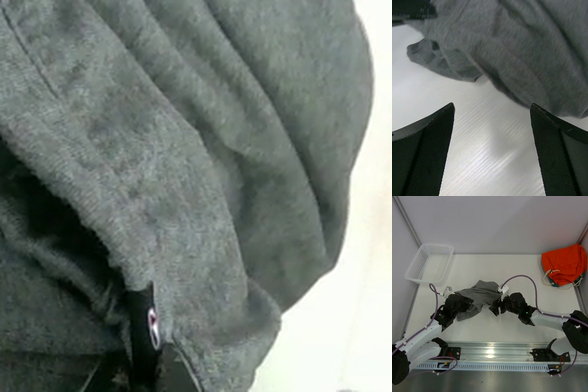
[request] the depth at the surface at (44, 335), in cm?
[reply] 13.4
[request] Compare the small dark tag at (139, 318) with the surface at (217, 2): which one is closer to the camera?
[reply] small dark tag at (139, 318)
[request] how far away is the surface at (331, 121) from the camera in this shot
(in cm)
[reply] 24.0
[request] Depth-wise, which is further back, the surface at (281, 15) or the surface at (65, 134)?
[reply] surface at (281, 15)
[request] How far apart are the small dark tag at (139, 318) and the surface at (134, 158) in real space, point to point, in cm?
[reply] 3.4
